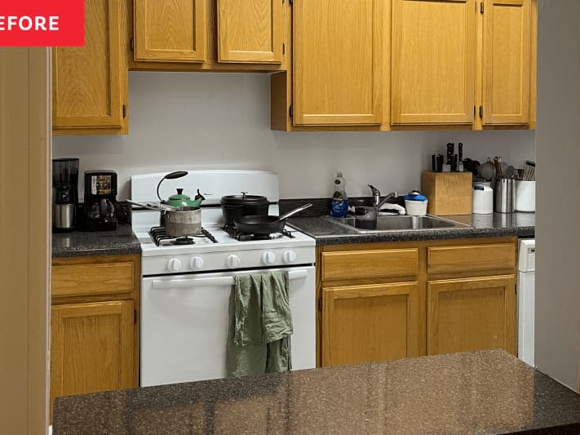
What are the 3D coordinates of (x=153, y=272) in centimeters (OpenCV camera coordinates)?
(-56, 23, 306)

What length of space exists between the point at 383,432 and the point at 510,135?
340 cm

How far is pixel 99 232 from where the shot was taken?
337cm

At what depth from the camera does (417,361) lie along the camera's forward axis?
1.40 metres

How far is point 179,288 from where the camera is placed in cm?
309

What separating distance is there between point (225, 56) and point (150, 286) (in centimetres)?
109

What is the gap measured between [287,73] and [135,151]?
837 mm

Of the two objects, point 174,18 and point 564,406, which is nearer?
point 564,406

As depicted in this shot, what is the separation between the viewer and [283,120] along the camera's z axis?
141 inches

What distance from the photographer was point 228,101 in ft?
12.3

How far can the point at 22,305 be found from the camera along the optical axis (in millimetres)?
970

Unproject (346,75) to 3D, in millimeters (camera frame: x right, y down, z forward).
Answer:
(270, -681, 3568)

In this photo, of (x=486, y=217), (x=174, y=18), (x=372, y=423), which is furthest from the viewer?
(x=486, y=217)

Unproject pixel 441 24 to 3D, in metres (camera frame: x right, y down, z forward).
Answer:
(0.75, -0.96, 3.69)

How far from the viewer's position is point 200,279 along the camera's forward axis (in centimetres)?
311

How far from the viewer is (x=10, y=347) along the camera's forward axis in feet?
3.19

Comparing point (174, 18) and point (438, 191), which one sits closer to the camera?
point (174, 18)

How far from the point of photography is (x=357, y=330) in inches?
132

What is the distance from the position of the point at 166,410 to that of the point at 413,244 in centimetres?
236

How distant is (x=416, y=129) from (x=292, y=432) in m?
2.80

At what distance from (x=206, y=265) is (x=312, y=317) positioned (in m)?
0.53

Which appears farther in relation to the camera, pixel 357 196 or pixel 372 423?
pixel 357 196

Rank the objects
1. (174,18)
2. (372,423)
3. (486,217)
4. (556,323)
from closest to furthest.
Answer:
(372,423) < (556,323) < (174,18) < (486,217)
